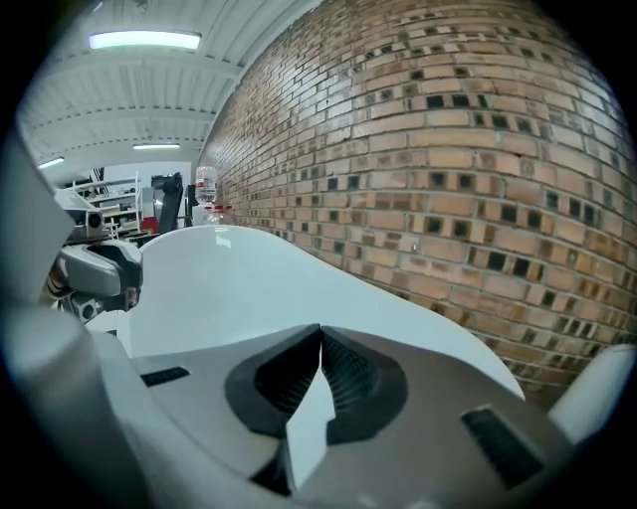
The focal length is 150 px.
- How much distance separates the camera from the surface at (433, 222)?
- 334 mm
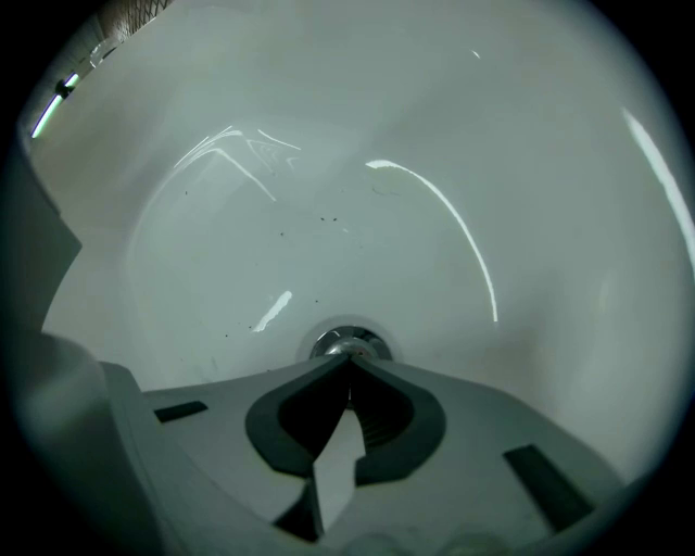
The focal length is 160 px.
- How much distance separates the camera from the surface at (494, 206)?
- 103 mm
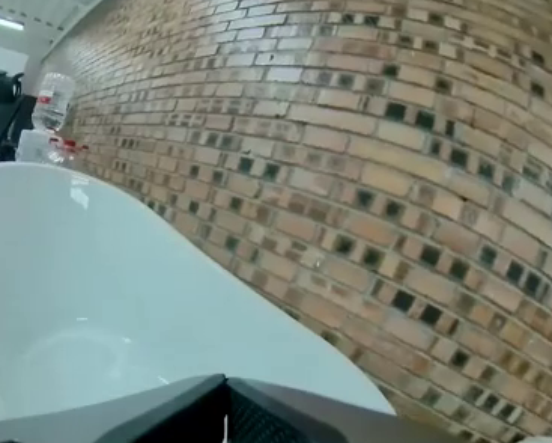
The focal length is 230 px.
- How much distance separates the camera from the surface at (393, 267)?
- 518 mm
